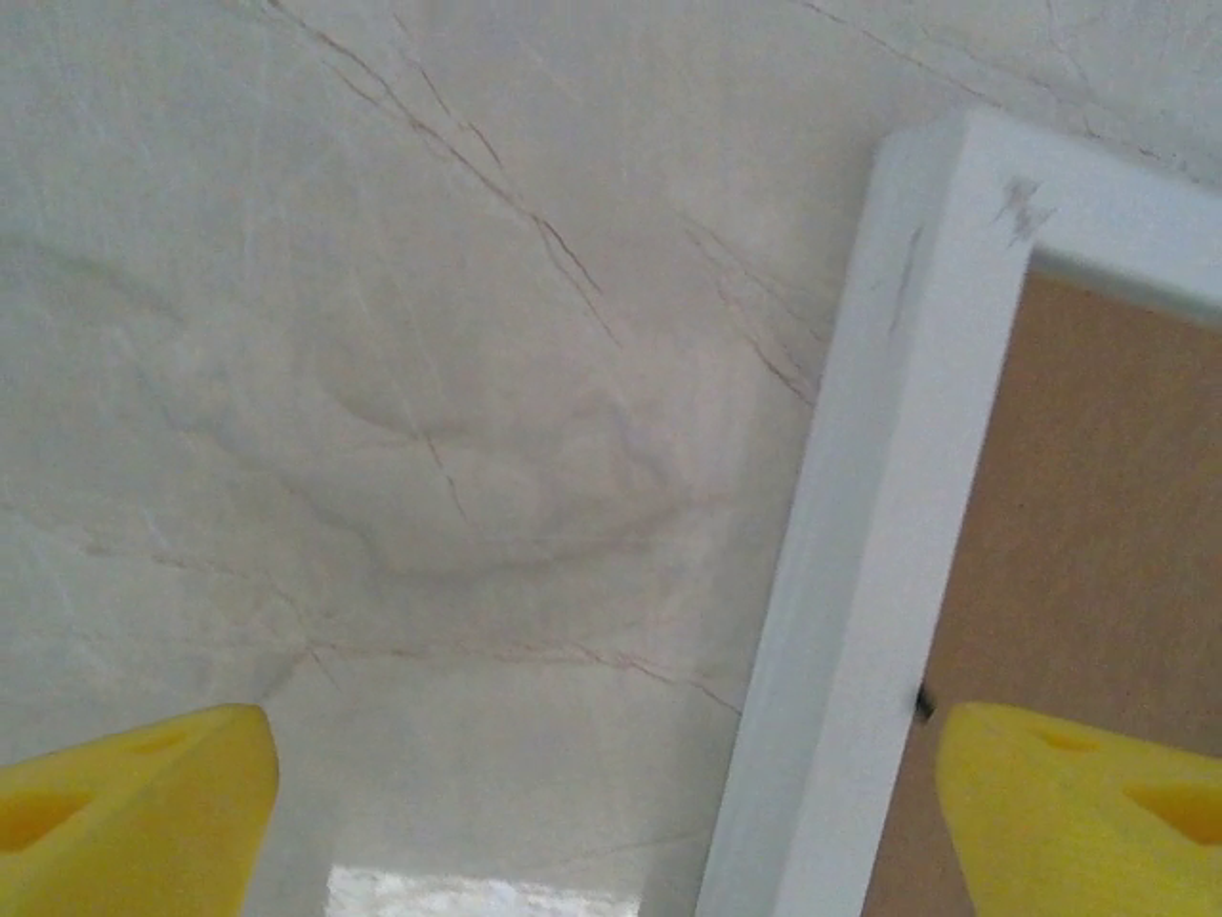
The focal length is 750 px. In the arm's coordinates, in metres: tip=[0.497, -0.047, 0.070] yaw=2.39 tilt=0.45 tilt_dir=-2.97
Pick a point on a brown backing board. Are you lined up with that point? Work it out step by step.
Brown backing board: at (1083, 593)
Spot straight below the gripper: (534, 632)
Gap right in the picture ≈ 0.118 m
Gap up in the picture ≈ 0.000 m
Picture right, in the arm's axes = (cos(yaw), sin(yaw)) = (cos(2.39), sin(2.39)) = (-0.731, 0.683)
Picture up, in the arm's axes = (-sin(yaw), cos(yaw)) = (-0.683, -0.731)
Move = gap right × picture right + gap up × picture up = 0.118 × (-0.731, 0.683) + 0.000 × (-0.683, -0.731) = (-0.086, 0.081) m
New position = tip + move = (0.497, -0.047) + (-0.086, 0.081) = (0.411, 0.034) m
Length of the move = √((-0.086)² + 0.081²) = 0.118 m
Lined up (within 0.02 m)? 0.118 ≥ 0.02, so no
